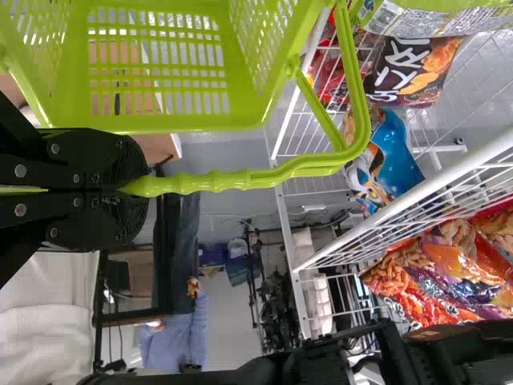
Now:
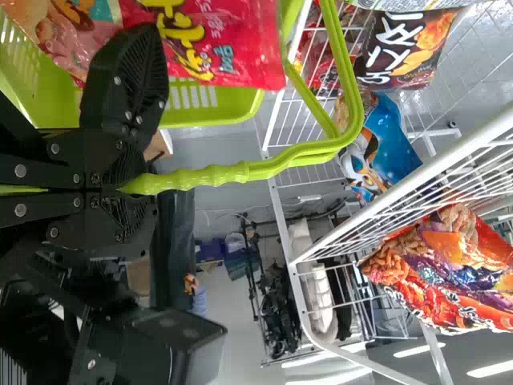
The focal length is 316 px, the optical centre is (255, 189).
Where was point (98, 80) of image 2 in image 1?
moved
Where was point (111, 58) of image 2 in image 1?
moved
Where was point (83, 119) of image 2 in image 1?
moved
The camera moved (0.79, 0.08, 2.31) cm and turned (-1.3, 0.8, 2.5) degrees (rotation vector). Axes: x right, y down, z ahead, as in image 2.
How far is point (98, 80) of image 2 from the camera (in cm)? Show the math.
In image 1: it moved, so can't triangulate
Depth ≈ 15.5 cm
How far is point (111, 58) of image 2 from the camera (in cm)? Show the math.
In image 1: it moved, so can't triangulate
Depth ≈ 16.2 cm
